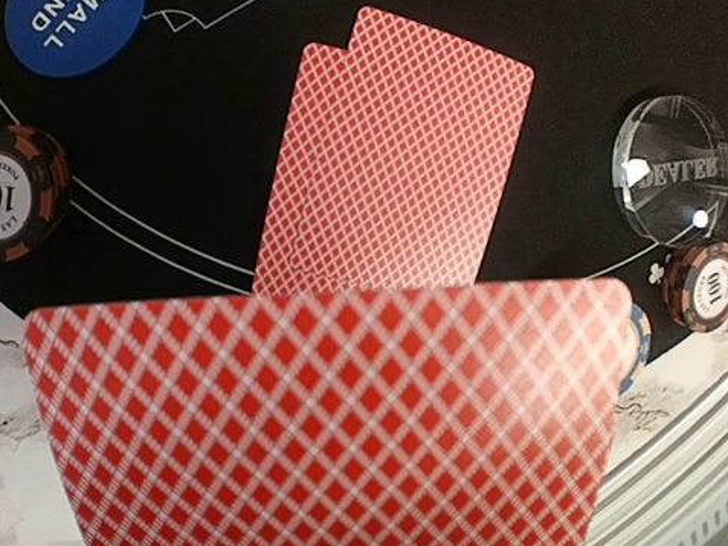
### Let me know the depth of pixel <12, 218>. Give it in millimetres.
roughly 129 millimetres

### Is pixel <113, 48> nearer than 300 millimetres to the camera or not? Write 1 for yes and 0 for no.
1

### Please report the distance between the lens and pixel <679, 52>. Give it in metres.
roughly 0.171 metres

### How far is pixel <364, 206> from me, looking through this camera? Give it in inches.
roughly 6.5 inches

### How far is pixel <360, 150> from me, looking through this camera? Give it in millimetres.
roughly 160 millimetres

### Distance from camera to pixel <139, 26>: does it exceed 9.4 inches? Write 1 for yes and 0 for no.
0

